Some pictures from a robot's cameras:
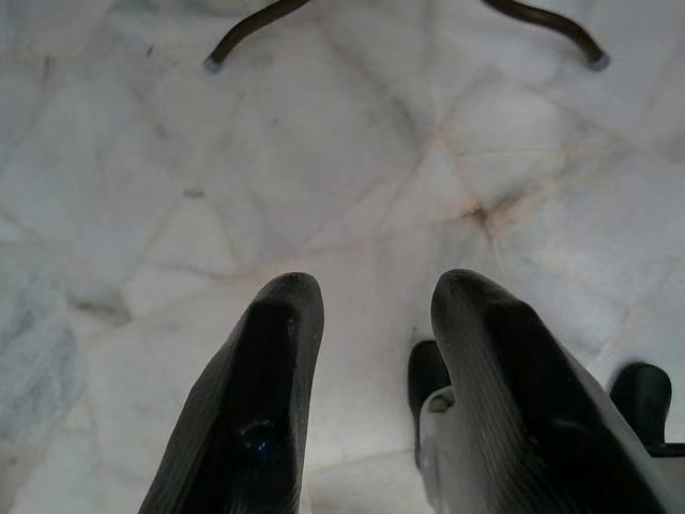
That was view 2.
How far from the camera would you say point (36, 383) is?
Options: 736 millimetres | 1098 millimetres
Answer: 736 millimetres
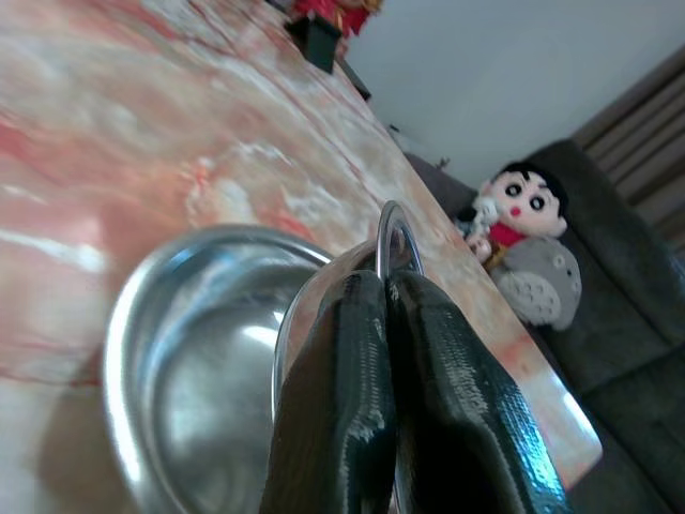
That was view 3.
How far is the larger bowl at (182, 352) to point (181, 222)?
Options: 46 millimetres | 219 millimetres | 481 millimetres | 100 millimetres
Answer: 100 millimetres
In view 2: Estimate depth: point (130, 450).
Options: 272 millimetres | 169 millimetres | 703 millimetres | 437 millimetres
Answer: 703 millimetres
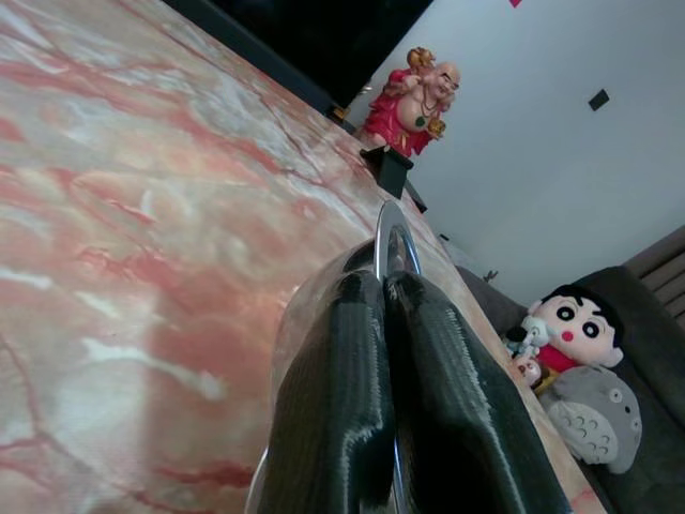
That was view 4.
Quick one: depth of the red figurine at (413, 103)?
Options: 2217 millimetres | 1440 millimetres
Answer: 1440 millimetres
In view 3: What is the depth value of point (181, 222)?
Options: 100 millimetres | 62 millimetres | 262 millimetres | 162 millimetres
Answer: 262 millimetres
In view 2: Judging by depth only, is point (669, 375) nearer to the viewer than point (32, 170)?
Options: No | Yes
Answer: Yes
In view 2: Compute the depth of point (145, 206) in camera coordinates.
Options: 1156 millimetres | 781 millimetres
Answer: 781 millimetres
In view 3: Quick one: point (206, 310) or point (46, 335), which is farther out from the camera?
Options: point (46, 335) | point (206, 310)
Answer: point (206, 310)
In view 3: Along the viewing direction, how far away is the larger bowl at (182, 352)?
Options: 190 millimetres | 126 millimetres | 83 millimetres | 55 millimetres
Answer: 190 millimetres
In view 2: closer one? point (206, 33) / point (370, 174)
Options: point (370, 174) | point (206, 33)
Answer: point (370, 174)
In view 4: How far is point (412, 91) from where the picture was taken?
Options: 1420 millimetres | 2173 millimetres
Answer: 1420 millimetres
